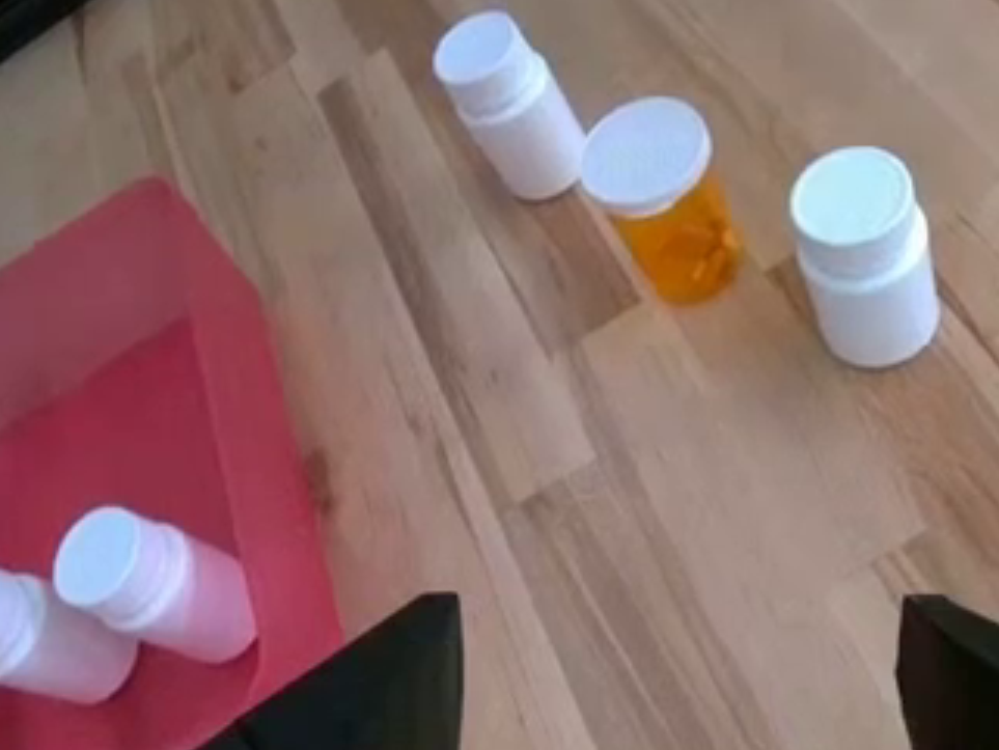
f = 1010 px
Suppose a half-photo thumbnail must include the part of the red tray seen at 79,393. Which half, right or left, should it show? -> Left
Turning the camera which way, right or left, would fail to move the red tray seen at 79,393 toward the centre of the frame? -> Right
